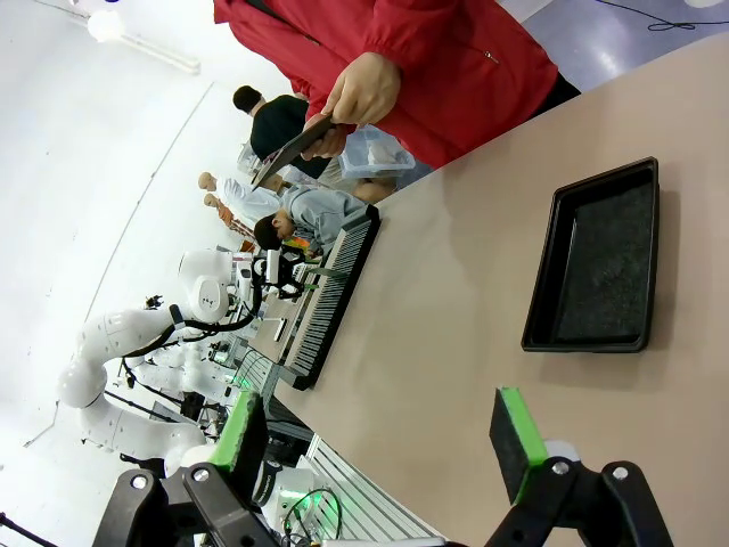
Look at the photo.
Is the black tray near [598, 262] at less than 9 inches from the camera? Nope
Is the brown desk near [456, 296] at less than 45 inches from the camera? Yep
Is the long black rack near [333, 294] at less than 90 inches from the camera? Yep
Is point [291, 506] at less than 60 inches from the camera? Yep
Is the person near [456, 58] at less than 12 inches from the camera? Nope
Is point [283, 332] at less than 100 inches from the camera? Yep
